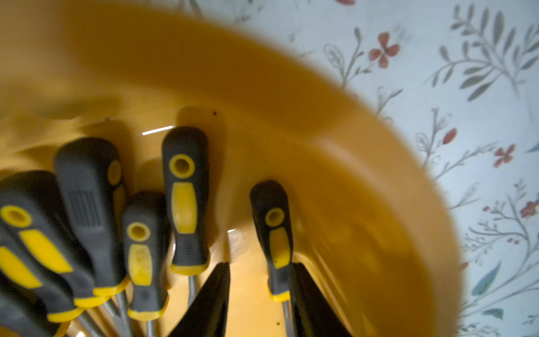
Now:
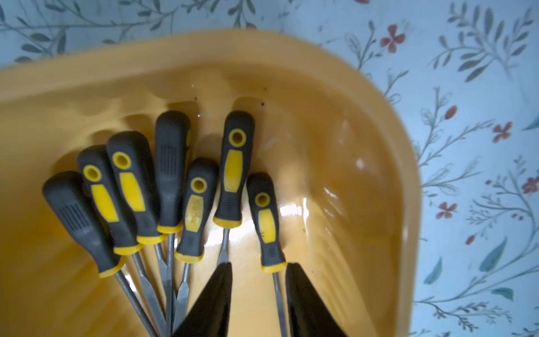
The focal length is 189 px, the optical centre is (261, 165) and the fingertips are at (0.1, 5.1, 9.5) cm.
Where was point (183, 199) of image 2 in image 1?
[122, 250]
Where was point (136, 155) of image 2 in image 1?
[37, 206]
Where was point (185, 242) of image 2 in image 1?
[138, 297]
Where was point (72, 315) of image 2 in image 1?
out of view
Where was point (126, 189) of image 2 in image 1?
[37, 250]
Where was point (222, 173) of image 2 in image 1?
[170, 211]
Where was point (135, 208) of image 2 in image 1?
[58, 270]
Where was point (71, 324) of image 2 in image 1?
out of view
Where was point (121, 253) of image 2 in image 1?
[59, 320]
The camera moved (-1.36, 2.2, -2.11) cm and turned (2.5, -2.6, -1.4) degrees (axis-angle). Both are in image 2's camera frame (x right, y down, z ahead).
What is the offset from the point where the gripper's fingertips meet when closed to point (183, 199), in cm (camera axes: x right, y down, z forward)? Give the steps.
In image 1: (122, 250)
Lens distortion: small
Corrected for the turn = (122, 250) rotated by (-2.5, 2.6, 1.4) degrees = (130, 254)
Disparity in y = 254 - 199 = 55 px
Pixels from centre = 254 - 165 = 89 px
Depth = (focal length * move down - pixels from centre * move ahead) / disparity = (189 * 2.2 - 89 * (-2.11)) / 55 = (415.8 - (-187.79)) / 55 = 603.59 / 55 = 11.0 cm
Right of the camera = (x - centre x) * depth / focal length = (183 - 261) * 11.0 / 189 = -4.5 cm
Down from the camera = (y - centre y) * depth / focal length = (199 - 165) * 11.0 / 189 = 2.0 cm
Offset = (right, down, depth) - fingertips = (-4.5, 2.0, 11.0) - (0.1, 5.1, 9.5) = (-4.6, -3.1, 1.5) cm
Is that point where the fingertips would close? no
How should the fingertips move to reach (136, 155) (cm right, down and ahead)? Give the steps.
In image 1: (37, 206)
Lens distortion: small
Corrected for the turn = (37, 206) rotated by (-2.5, 2.6, 1.4) degrees = (54, 207)
Disparity in x = 54 - 136 = -82 px
Pixels from centre = 54 - 261 = -207 px
Depth = (focal length * move right - pixels from centre * move ahead) / disparity = (189 * (-1.36) - (-207) * (-2.11)) / (-82) = (-257.04 - 436.77) / (-82) = -693.81 / (-82) = 8.5 cm
Right of the camera = (x - centre x) * depth / focal length = (136 - 261) * 8.5 / 189 = -5.6 cm
Down from the camera = (y - centre y) * depth / focal length = (155 - 165) * 8.5 / 189 = -0.4 cm
Offset = (right, down, depth) - fingertips = (-5.6, -0.4, 8.5) - (0.1, 5.1, 9.5) = (-5.7, -5.5, -1.0) cm
Is that point where the fingertips would close? no
